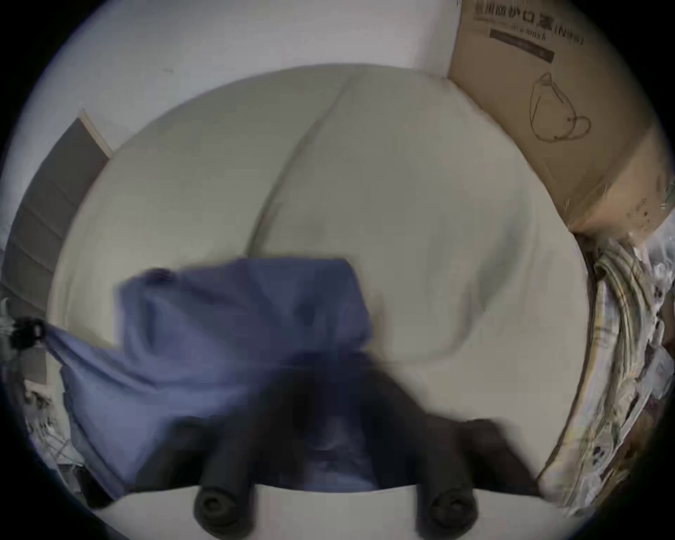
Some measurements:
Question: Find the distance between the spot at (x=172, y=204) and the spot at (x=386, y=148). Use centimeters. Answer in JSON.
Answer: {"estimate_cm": 21.2}

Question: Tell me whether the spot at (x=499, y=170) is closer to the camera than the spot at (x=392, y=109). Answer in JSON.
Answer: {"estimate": true}

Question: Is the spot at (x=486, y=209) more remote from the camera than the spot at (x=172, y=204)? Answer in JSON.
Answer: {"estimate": false}

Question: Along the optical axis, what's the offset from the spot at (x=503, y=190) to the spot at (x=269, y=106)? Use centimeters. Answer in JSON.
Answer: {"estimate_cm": 7.4}

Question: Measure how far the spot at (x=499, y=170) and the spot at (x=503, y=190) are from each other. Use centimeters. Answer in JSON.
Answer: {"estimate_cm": 3.6}

